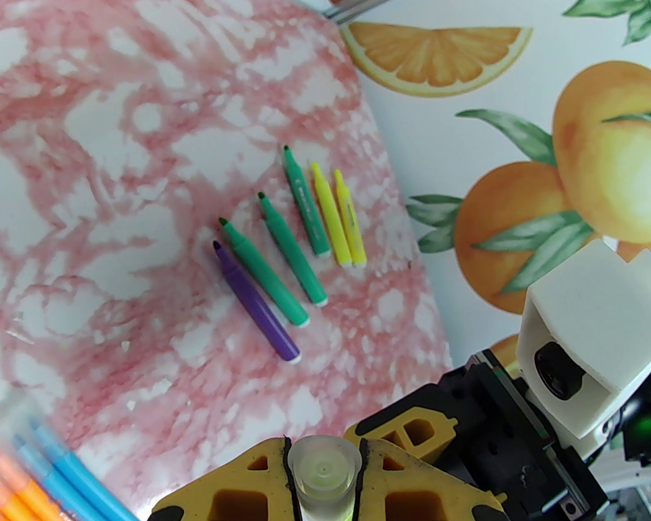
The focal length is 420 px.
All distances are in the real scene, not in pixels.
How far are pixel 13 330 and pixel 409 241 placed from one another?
59.1 centimetres

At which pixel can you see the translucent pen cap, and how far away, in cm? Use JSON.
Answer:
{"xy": [323, 467], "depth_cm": 7.4}

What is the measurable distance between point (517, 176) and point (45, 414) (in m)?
0.70

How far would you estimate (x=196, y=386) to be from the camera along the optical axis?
0.27 meters

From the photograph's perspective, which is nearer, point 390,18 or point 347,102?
point 347,102

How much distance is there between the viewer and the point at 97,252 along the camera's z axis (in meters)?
0.23

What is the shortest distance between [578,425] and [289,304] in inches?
11.11

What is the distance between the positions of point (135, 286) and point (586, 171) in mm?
660

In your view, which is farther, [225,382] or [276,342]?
[276,342]

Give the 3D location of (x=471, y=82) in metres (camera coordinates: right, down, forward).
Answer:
(0.247, -0.299, 0.634)

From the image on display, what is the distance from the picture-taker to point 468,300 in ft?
2.38

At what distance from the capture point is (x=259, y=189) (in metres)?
0.38

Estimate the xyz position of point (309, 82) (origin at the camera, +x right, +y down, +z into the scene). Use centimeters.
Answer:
(-2.2, -23.5, 52.3)

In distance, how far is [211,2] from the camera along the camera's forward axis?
1.258ft

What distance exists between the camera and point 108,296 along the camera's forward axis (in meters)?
0.23

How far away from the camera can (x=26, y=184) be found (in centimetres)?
19.4

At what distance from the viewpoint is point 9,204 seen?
183 mm

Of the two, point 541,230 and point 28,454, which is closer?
point 28,454

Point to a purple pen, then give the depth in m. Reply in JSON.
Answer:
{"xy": [256, 301], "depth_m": 0.327}
